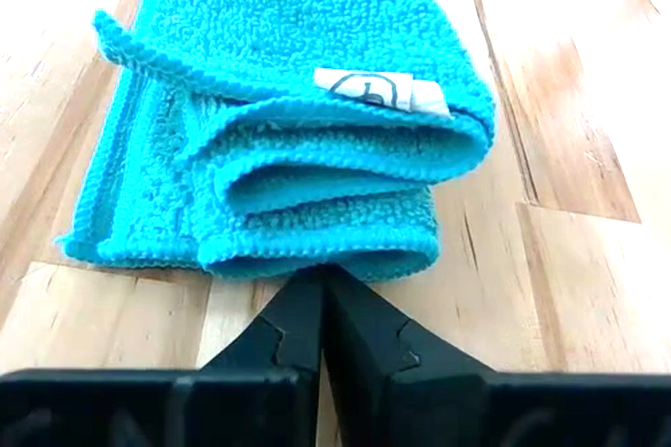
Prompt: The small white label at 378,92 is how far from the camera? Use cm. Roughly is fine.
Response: 8 centimetres.

